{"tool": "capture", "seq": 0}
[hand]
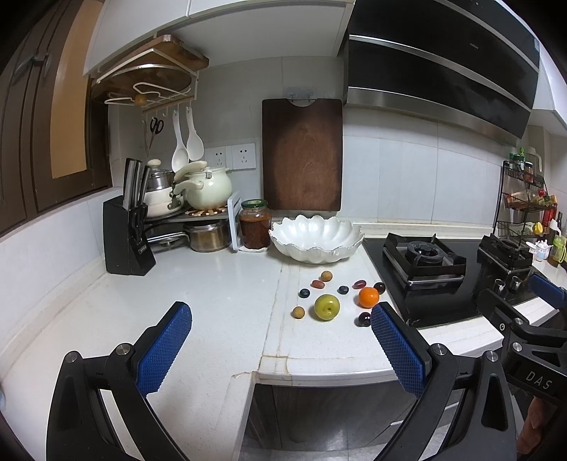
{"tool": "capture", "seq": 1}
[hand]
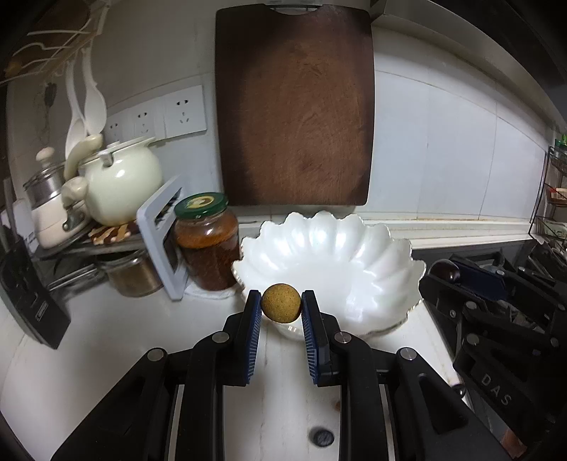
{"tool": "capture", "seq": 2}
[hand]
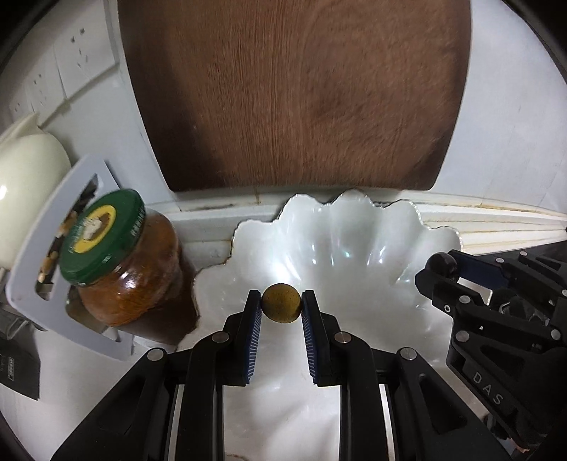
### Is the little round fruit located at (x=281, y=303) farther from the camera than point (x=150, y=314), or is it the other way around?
point (x=150, y=314)

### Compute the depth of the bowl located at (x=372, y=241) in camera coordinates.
9.0 in

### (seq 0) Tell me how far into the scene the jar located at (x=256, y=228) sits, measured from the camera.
25.8 in

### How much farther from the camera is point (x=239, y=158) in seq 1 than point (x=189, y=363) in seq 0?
2.5 in

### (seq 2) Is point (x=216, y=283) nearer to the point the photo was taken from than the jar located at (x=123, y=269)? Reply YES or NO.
NO

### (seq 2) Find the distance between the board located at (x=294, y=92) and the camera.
4.9 in

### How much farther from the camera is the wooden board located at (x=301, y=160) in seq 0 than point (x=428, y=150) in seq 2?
21.2 in

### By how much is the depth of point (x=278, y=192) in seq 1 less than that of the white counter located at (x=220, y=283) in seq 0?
5.1 in

